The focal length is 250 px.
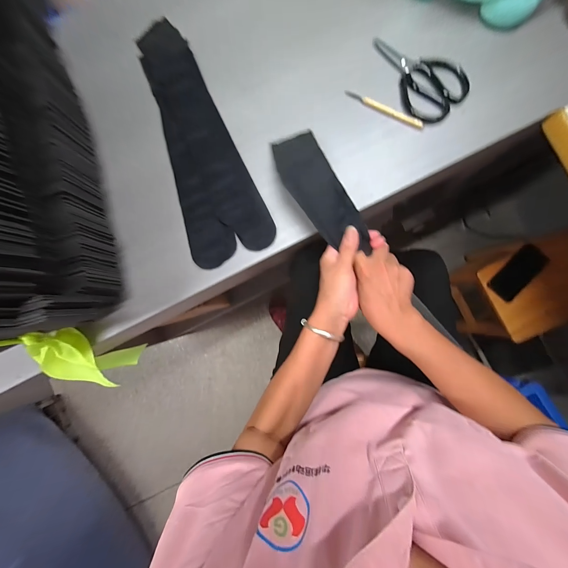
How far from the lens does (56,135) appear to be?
34.4 cm

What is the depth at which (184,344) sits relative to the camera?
1.13 meters

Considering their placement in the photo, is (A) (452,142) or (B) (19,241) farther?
(A) (452,142)

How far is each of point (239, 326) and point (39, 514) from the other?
2.877ft

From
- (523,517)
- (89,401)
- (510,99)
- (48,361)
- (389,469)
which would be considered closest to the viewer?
(523,517)

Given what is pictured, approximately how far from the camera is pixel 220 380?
3.651 feet

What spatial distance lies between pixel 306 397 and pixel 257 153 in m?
0.41

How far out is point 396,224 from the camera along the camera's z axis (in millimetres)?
982

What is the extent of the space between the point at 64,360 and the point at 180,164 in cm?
37.8

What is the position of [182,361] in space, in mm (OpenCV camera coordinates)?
(-469, 358, 1129)

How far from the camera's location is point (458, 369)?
310 millimetres

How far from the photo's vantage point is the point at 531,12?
0.40 m

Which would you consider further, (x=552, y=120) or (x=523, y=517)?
(x=552, y=120)

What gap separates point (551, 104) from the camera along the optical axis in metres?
0.43

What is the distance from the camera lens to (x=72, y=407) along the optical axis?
1071 mm

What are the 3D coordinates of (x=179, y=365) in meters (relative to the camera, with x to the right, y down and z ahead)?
(-0.484, 0.377, 1.132)

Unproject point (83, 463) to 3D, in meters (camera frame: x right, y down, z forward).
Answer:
(-0.798, 0.715, 0.977)

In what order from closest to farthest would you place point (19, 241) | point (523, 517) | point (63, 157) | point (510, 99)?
1. point (523, 517)
2. point (19, 241)
3. point (63, 157)
4. point (510, 99)

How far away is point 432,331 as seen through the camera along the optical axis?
0.32m

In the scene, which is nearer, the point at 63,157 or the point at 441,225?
the point at 63,157

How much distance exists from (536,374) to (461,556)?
1.19 metres

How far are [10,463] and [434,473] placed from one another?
1.35 m

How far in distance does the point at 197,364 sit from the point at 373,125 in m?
1.10
